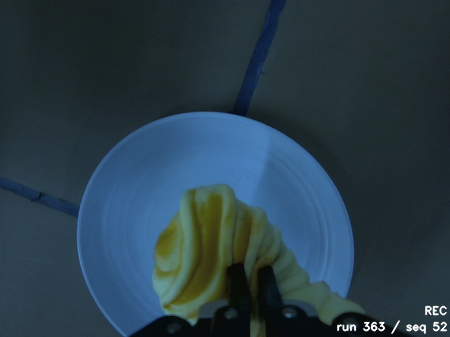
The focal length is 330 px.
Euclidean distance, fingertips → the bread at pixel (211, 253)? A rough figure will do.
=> Looks like 3cm.
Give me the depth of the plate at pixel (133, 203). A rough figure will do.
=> About 26cm from the camera.
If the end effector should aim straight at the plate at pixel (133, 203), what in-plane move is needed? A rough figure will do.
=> Slide 9cm to the left and 2cm up.
